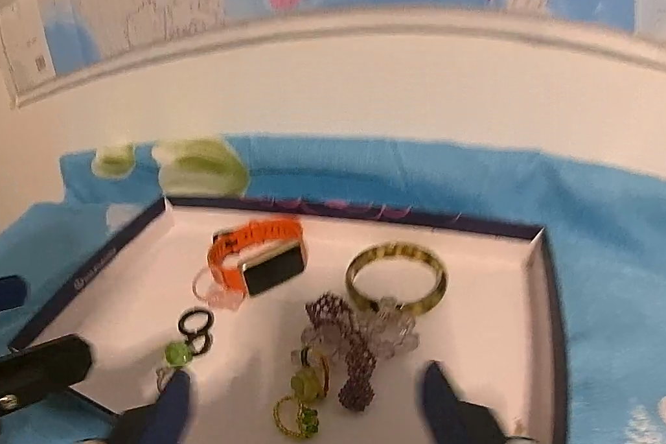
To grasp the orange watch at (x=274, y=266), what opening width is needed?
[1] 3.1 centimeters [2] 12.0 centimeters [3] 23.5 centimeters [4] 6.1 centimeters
[4] 6.1 centimeters
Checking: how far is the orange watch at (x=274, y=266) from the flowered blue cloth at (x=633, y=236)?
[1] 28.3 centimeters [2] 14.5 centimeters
[1] 28.3 centimeters
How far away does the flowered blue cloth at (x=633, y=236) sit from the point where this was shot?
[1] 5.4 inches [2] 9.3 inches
[2] 9.3 inches
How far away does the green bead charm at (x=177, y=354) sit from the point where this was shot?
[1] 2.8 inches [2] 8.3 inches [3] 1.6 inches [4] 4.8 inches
[2] 8.3 inches
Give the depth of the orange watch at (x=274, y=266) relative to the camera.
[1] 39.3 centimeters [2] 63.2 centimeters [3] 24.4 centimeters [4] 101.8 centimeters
[3] 24.4 centimeters
